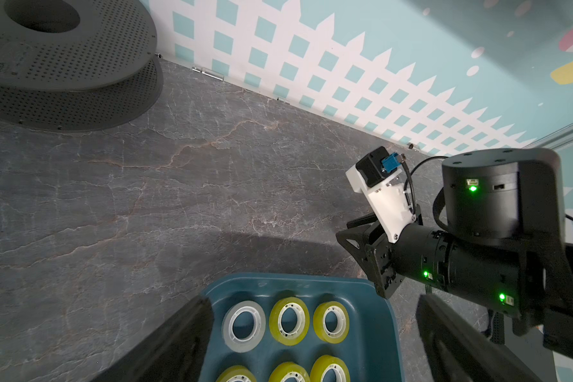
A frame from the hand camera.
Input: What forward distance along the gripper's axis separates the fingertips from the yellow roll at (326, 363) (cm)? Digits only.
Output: 8.4
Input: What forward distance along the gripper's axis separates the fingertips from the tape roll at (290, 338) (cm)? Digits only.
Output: 9.3
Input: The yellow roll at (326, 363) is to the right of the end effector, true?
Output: yep
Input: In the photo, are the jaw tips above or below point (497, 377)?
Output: above
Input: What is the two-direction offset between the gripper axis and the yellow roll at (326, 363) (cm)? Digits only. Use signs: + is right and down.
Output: [1.9, 21.7]
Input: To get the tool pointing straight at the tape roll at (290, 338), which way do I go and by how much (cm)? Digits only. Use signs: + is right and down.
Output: [-2.5, 18.3]
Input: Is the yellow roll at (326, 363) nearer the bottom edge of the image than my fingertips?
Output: yep
